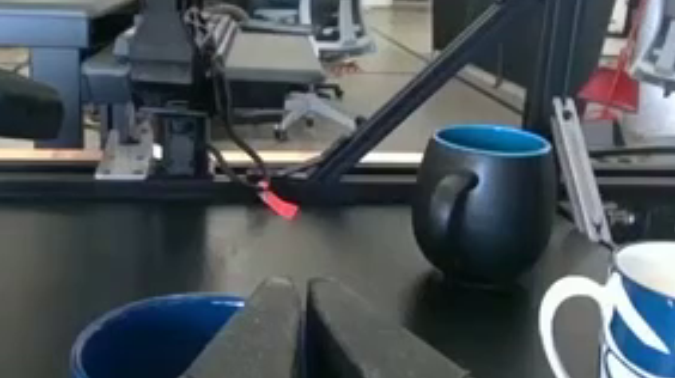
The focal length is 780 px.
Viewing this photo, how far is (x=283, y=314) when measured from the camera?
0.296 ft

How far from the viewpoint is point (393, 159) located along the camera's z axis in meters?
0.83

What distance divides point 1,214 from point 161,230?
155 mm

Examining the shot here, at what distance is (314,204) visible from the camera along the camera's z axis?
76.5 cm

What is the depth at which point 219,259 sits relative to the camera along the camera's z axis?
0.62 meters

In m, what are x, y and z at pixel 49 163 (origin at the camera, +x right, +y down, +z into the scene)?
(-0.302, -0.026, 0.779)

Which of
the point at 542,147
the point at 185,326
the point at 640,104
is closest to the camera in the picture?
the point at 185,326

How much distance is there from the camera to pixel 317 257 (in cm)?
64.3

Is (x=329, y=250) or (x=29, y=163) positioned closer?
(x=329, y=250)

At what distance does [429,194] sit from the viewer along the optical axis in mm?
589

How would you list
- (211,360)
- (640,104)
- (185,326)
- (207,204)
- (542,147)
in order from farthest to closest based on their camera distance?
(640,104) → (207,204) → (542,147) → (185,326) → (211,360)

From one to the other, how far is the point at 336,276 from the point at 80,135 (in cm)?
58.4

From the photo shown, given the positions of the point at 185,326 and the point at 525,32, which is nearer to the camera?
the point at 185,326

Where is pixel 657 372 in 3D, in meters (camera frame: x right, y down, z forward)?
(0.136, 0.079, 0.355)

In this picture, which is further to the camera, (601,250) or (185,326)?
(601,250)

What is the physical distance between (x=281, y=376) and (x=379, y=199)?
70.8 centimetres

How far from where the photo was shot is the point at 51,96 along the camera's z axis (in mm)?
363

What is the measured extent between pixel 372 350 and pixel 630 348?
0.31m

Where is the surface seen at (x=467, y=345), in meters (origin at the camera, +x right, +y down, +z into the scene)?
(0.083, 0.103, 0.527)

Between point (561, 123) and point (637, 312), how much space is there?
40.9cm

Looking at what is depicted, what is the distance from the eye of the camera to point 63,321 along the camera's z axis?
512 millimetres

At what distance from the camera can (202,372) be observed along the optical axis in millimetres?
74

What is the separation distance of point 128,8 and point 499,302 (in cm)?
85.3
